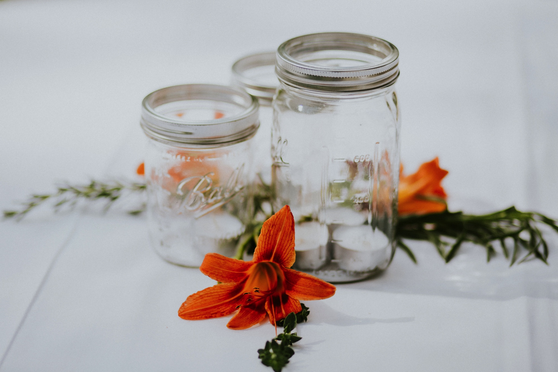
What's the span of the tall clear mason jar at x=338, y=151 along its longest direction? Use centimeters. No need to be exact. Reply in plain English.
Lengthwise, the tall clear mason jar at x=338, y=151 comes in at around 18 cm.

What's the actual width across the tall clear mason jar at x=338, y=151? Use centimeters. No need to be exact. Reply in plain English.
The tall clear mason jar at x=338, y=151 has a width of 9 cm.

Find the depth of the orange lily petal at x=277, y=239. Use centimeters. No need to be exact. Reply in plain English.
The camera sees the orange lily petal at x=277, y=239 at a depth of 54 cm.

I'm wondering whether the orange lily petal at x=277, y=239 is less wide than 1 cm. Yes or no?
no

